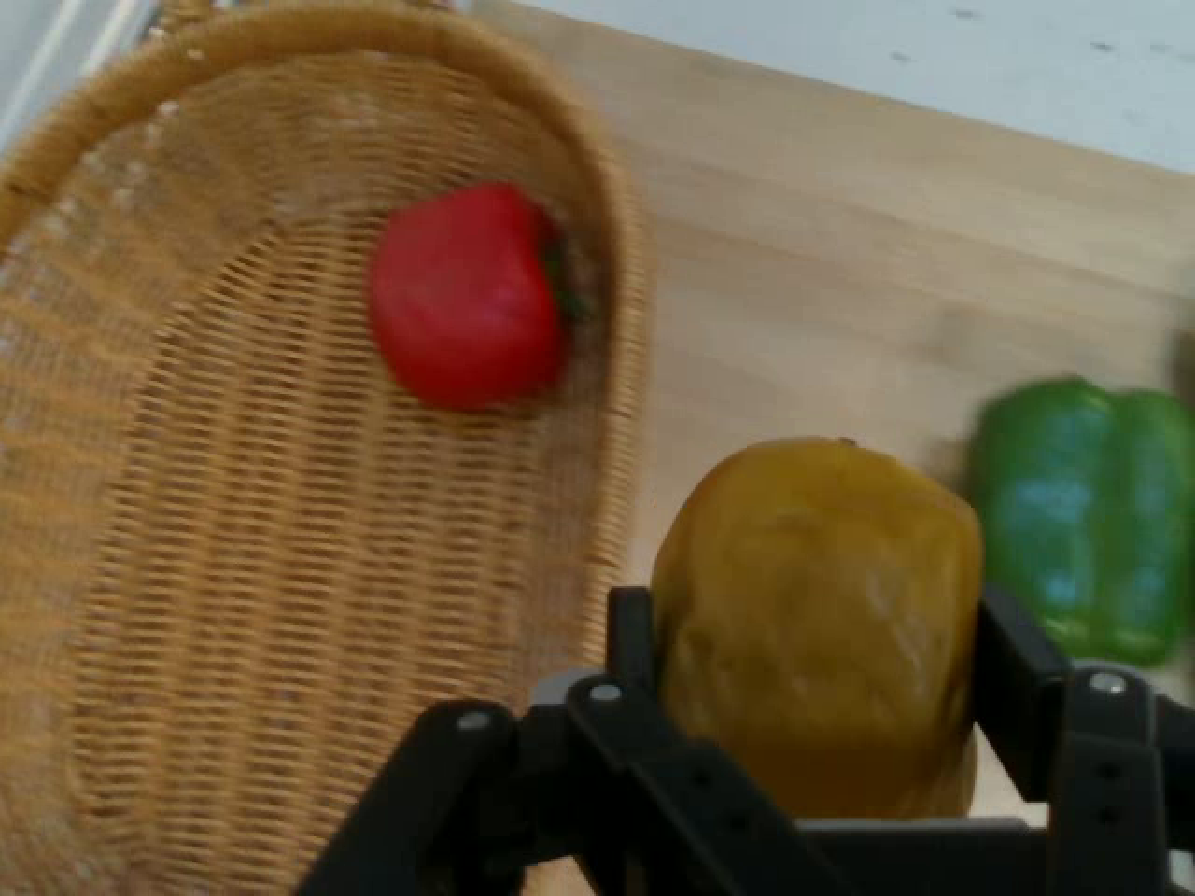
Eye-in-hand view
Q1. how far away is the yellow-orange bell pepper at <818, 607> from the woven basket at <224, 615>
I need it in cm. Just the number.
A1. 30.5

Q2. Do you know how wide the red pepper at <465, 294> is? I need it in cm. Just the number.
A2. 7.1

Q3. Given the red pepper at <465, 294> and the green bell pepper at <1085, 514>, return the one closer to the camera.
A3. green bell pepper

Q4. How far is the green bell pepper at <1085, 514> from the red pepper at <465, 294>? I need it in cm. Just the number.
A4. 19.0

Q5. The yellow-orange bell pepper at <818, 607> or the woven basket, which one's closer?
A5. yellow-orange bell pepper

